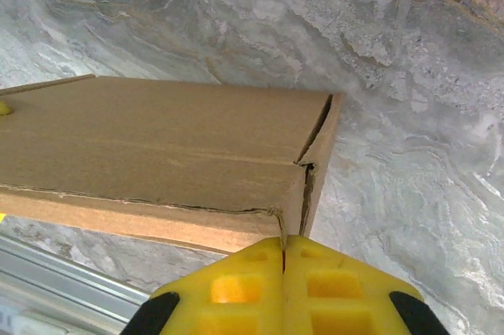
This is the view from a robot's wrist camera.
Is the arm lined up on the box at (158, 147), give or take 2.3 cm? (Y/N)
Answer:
N.
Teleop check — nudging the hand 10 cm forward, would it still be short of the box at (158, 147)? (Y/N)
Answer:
N.
